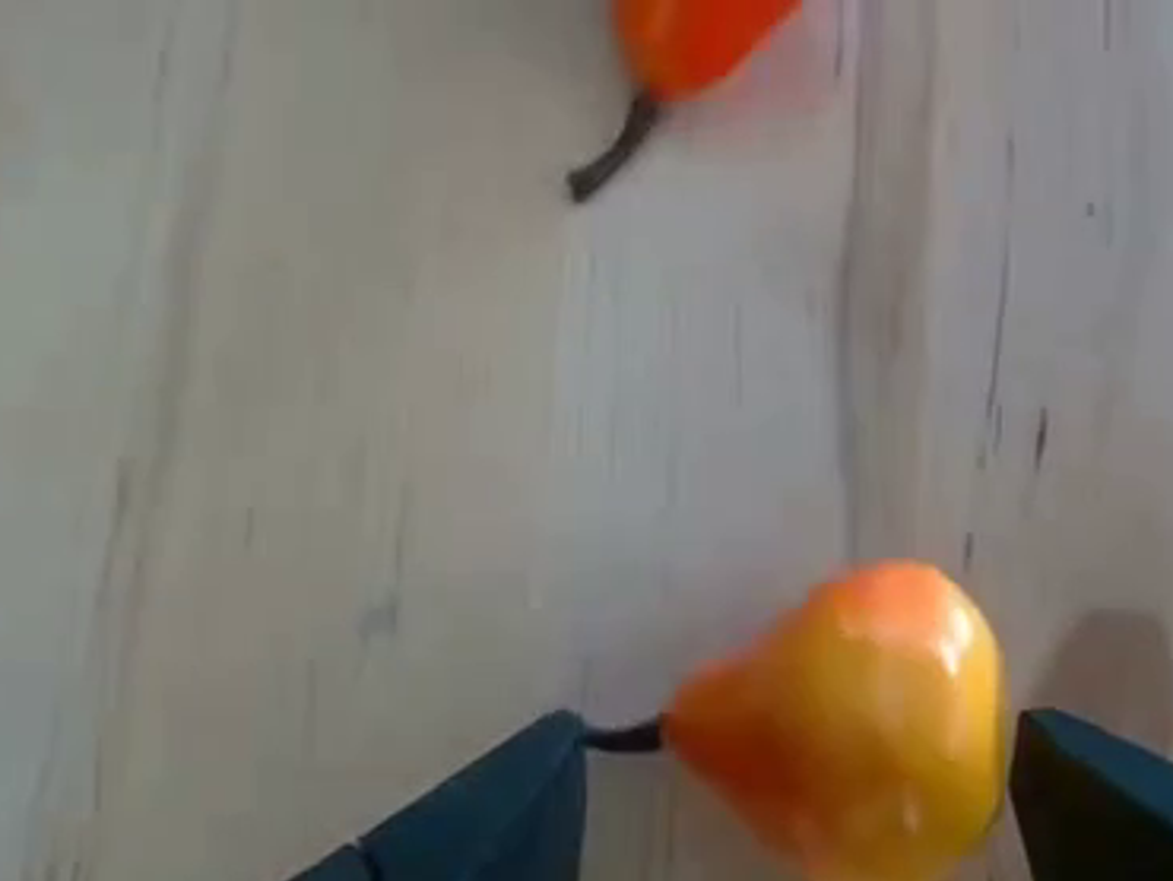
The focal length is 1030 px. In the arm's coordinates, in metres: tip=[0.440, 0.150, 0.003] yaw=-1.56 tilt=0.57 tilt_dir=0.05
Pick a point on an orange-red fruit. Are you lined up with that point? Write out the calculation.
Orange-red fruit: at (838, 727)
Going straight down, the gripper lands at: (821, 745)
Offset right in the picture ~ 0.000 m
Offset up in the picture ~ 0.001 m
Picture right, in the arm's axes = (cos(yaw), sin(yaw)) = (cos(-1.56), sin(-1.56)) = (0.011, -1.000)
Picture up, in the arm's axes = (-sin(yaw), cos(yaw)) = (1.000, 0.011)
Move = offset right * picture right + offset up * picture up = 0.000 * (0.011, -1.000) + 0.001 * (1.000, 0.011) = (0.001, 0.000) m
Target = tip + move = (0.440, 0.150) + (0.001, 0.000) = (0.441, 0.150) m
Distance to move = sqrt(0.001**2 + 0.000**2) = 0.001 m
Lined up (within 0.02 m)? 0.001 < 0.02, so yes
